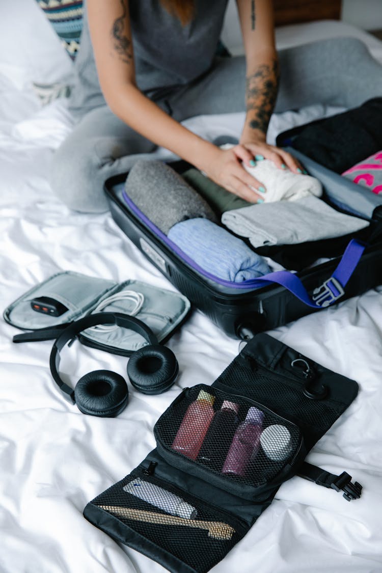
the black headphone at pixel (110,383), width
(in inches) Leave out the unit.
6.8

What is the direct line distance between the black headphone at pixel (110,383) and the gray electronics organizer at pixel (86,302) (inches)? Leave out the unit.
8.1

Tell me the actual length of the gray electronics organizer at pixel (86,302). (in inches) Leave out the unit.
10.9

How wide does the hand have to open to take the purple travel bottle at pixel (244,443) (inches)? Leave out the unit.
1.3

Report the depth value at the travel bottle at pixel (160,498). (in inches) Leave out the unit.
37.5

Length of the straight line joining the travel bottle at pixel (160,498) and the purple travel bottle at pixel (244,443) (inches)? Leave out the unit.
4.8

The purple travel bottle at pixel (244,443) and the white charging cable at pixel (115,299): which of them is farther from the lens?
white charging cable

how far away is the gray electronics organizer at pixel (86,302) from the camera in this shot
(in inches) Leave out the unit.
48.9

